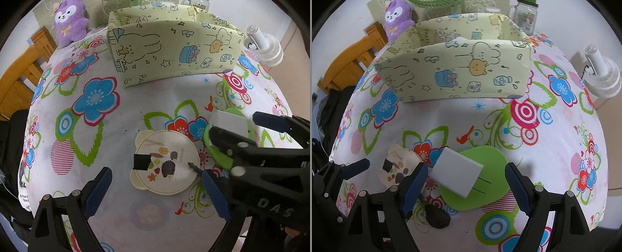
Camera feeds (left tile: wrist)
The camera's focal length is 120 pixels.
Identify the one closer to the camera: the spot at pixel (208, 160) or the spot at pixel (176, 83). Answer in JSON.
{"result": "spot at pixel (208, 160)"}

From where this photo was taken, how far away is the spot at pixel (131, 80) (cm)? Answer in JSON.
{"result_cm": 15.2}

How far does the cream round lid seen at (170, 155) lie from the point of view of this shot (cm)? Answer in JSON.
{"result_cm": 12.9}

